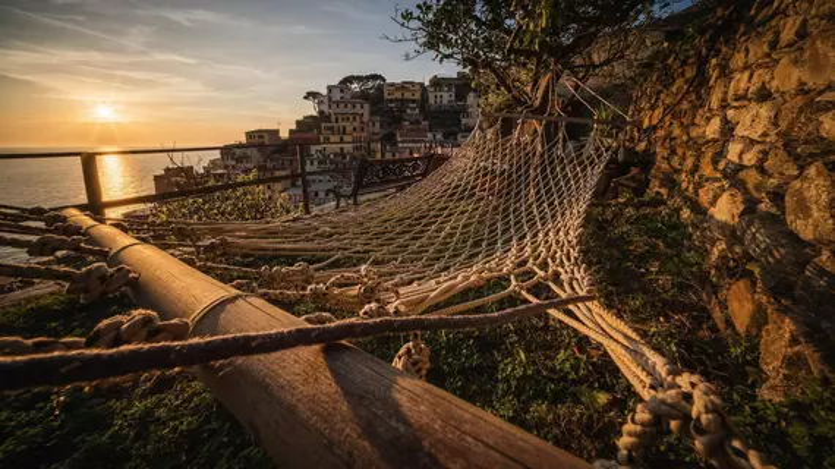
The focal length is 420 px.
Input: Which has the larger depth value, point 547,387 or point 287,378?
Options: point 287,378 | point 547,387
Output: point 547,387
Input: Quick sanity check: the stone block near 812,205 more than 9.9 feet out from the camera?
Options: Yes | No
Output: No
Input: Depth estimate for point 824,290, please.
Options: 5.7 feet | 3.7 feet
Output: 5.7 feet
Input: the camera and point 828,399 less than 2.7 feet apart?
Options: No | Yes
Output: No
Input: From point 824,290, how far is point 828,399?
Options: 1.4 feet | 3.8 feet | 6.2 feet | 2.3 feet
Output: 1.4 feet
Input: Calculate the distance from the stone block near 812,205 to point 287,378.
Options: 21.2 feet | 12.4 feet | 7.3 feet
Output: 7.3 feet
